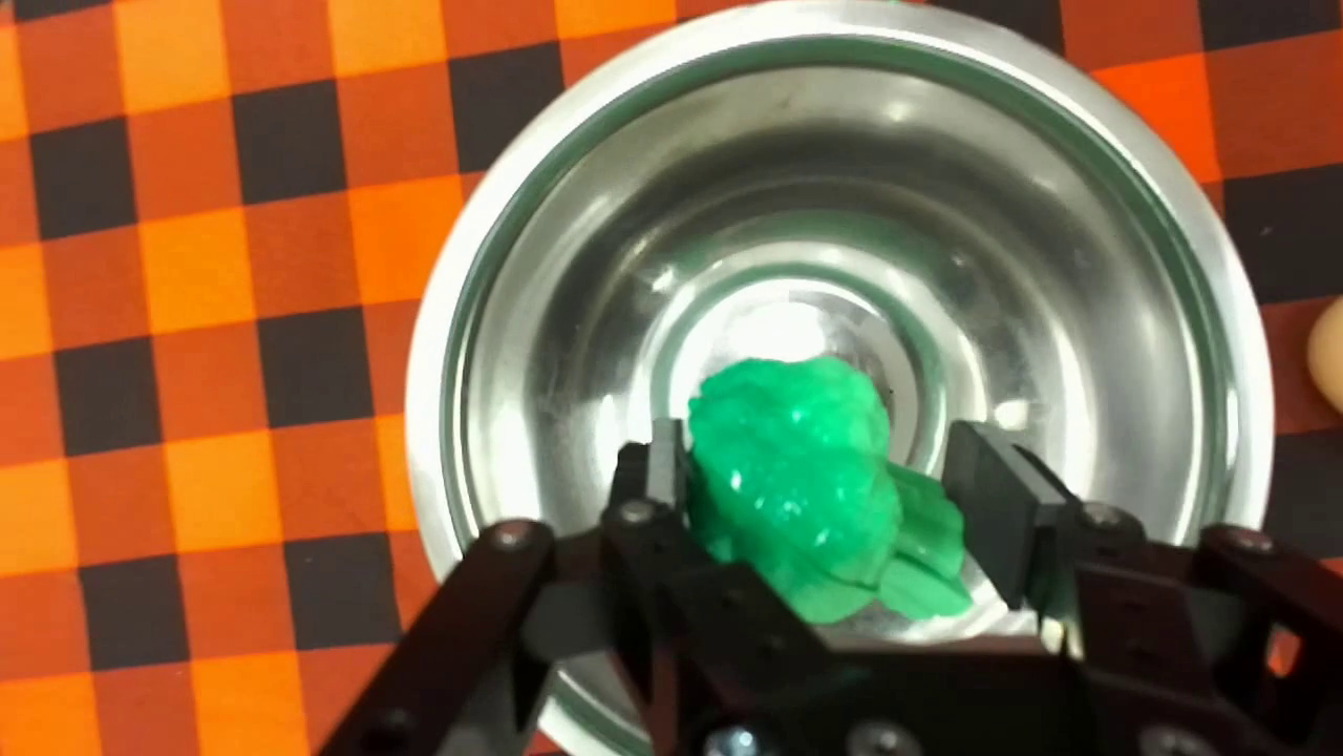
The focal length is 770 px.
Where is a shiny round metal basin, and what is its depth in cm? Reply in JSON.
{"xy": [836, 180], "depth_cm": 22.6}
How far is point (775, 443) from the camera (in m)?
0.138
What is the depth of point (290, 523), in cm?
28.3
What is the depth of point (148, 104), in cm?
28.4
